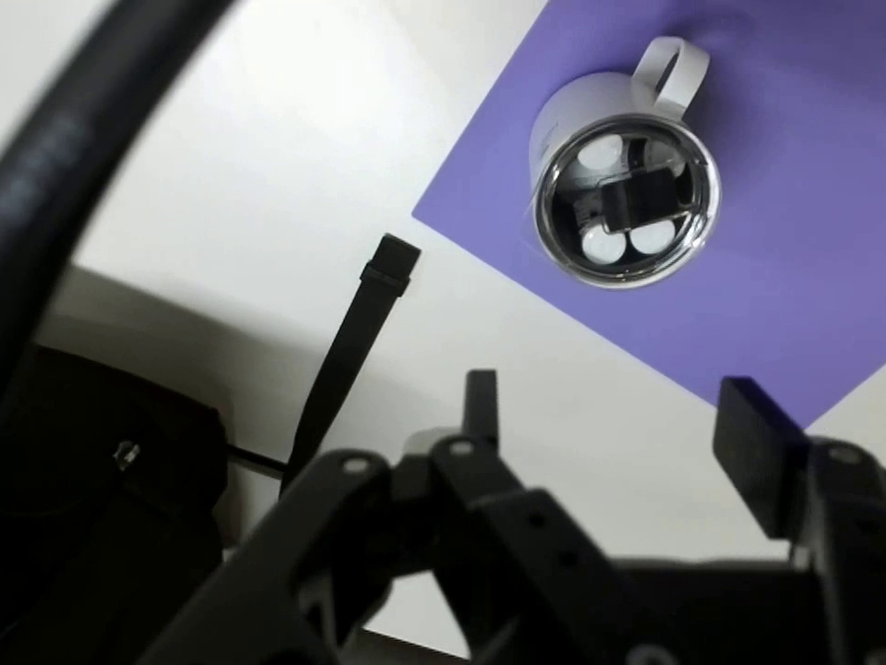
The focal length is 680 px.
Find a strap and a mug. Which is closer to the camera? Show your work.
Strap: pixel (396, 257), depth ≈ 43.7 cm
Mug: pixel (626, 183), depth ≈ 32.4 cm
Compare the depths: 32.4 < 43.7
Closer to the camera: mug
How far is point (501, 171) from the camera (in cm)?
40.7
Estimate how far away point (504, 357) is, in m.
0.479
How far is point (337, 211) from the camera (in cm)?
42.3
